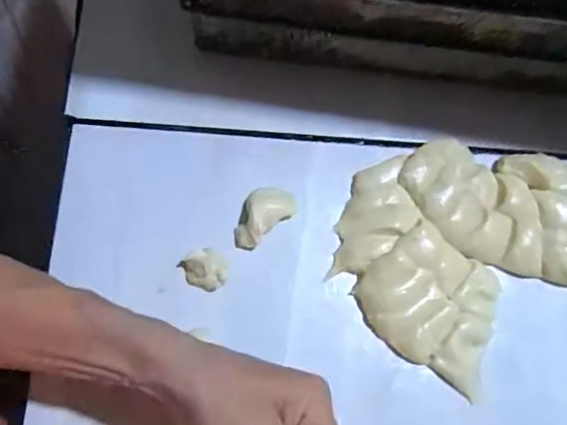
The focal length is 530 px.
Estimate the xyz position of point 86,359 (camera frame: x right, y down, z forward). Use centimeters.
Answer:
(-11.5, 8.6, 30.3)

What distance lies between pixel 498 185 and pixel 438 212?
0.06 m

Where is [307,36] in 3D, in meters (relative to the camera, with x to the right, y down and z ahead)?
(0.019, -0.147, 0.447)

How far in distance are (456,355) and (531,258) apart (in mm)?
106

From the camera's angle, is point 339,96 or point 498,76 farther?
point 339,96

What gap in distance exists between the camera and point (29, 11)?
3.433ft

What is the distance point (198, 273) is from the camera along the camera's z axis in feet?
1.36

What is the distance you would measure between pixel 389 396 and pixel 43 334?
261 millimetres

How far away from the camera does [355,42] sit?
0.45 meters

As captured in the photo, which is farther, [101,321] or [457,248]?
[457,248]

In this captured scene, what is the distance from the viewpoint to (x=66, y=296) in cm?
31.0

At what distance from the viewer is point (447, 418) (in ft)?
1.37

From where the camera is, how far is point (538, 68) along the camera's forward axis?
0.47 m

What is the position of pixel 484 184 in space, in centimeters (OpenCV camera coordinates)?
(17.0, -2.4, 45.8)

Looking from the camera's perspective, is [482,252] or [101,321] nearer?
[101,321]

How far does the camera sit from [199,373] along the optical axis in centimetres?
29.9

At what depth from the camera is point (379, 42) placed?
451 mm

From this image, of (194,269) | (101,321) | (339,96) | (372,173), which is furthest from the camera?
(339,96)

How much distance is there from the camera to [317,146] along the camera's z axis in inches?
18.62

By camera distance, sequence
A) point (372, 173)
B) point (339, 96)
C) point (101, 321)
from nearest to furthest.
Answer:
point (101, 321) → point (372, 173) → point (339, 96)

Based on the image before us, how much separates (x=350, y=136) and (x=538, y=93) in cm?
19.3

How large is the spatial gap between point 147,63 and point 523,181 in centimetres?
38.3

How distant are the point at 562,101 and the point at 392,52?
0.18m
